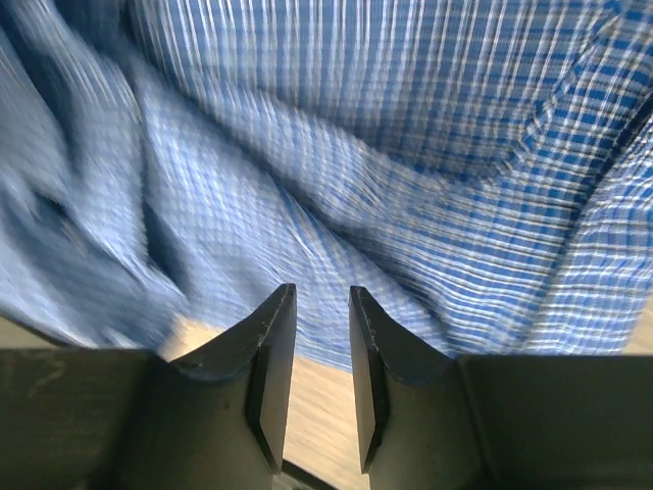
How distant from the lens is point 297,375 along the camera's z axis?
0.903 ft

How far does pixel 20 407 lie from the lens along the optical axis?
0.105 ft

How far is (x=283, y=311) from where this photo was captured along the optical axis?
11.3cm

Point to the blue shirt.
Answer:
[409,154]

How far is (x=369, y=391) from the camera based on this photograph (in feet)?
0.247

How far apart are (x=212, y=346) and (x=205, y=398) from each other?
4.0 centimetres

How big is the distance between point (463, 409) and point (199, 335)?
10.67 inches

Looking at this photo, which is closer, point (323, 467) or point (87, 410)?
point (87, 410)

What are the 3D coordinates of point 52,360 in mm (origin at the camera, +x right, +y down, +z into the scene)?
(-24, 10, 35)

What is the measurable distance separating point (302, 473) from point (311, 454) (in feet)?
0.109

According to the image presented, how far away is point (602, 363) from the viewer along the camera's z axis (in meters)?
0.035

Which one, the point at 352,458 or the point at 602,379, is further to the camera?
the point at 352,458

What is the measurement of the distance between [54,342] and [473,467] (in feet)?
1.450

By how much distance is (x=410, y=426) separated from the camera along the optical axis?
5.4 centimetres

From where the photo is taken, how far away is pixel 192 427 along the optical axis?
0.156ft

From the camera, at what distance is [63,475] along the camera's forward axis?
29mm

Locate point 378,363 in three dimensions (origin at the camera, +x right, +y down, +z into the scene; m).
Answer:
(0.009, 0.023, 0.075)
